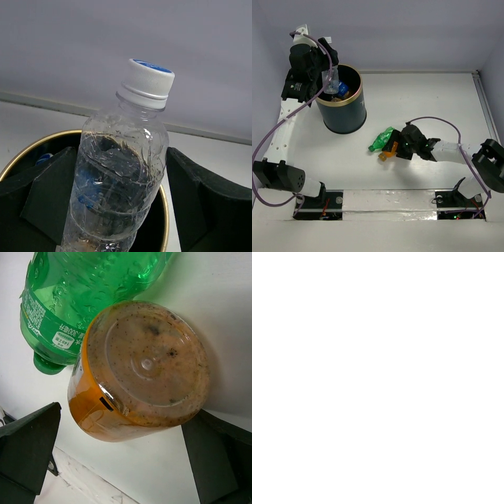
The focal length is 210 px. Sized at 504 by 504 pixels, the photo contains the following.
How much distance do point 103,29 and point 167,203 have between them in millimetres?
356

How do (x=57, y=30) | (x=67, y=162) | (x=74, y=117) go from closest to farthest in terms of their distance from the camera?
(x=67, y=162) → (x=57, y=30) → (x=74, y=117)

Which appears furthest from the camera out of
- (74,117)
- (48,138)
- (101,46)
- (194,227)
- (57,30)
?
(74,117)

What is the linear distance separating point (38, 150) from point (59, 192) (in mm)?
181

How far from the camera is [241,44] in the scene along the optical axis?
458mm

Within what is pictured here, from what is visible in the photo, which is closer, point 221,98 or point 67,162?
point 67,162

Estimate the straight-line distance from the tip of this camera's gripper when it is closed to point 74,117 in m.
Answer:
0.492

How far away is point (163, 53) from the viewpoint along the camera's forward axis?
47.8 centimetres

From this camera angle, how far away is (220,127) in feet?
2.522

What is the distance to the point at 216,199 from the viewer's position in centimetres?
6.2

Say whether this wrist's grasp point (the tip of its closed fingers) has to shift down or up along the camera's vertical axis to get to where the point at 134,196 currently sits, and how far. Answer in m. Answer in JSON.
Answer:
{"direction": "down", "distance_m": 0.030}

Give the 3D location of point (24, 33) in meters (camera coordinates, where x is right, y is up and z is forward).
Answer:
(-0.214, 0.195, 0.437)

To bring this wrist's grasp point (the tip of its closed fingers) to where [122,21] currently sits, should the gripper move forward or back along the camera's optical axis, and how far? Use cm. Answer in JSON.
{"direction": "forward", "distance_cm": 26.3}

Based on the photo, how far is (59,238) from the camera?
0.112 metres

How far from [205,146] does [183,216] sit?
27.00 inches

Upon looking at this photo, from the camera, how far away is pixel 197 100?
2.055 ft

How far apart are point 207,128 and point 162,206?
1.837 feet

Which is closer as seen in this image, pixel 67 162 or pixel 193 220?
pixel 193 220

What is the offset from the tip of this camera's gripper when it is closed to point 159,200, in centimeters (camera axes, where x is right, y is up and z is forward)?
(5.1, -8.8, 14.1)

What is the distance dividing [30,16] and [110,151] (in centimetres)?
39.6

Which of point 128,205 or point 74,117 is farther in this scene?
point 74,117

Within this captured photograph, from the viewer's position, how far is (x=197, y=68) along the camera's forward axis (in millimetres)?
516

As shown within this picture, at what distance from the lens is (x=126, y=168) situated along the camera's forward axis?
13.7 centimetres

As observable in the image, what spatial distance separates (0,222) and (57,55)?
483 millimetres

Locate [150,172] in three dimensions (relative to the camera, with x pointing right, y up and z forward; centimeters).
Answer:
(1.7, -3.3, 14.3)

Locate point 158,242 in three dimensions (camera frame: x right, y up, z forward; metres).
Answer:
(0.043, -0.152, 0.263)

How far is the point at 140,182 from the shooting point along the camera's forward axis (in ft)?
0.459
